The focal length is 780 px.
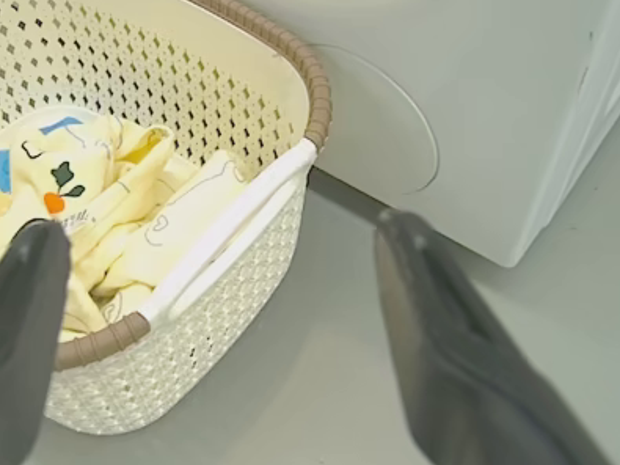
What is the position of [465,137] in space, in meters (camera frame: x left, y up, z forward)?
(-0.077, 0.048, 0.397)

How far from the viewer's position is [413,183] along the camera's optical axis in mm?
451

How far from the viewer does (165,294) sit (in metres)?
0.304

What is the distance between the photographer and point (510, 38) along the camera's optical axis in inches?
13.10

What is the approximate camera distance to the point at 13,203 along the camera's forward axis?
402 millimetres

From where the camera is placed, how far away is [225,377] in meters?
0.452

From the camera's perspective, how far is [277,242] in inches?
15.58

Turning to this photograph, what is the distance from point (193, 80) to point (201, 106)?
0.057 feet

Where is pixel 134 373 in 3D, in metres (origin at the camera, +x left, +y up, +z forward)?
(0.076, -0.061, 0.341)

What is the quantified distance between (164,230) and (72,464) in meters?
0.138

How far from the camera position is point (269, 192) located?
32.8cm

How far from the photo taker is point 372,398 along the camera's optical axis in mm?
448

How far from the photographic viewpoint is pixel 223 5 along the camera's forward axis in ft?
1.373

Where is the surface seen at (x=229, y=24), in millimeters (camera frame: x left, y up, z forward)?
(44, 115, 424)
